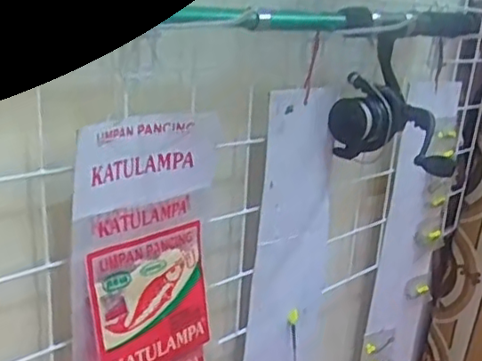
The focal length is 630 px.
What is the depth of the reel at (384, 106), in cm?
57.5
